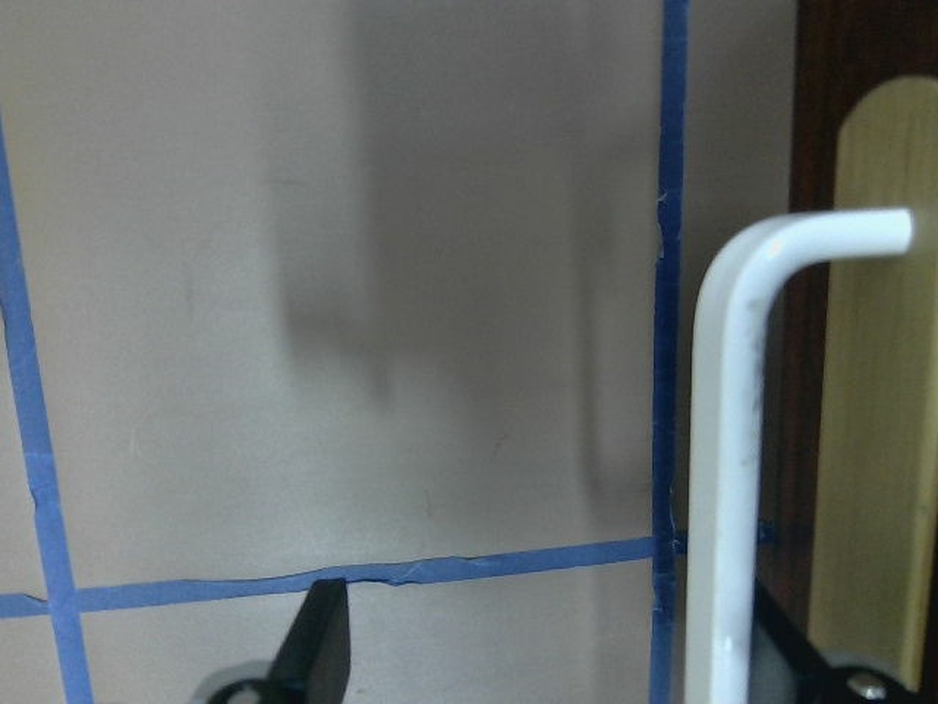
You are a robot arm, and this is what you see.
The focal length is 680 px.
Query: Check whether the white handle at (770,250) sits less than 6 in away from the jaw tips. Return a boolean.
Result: true
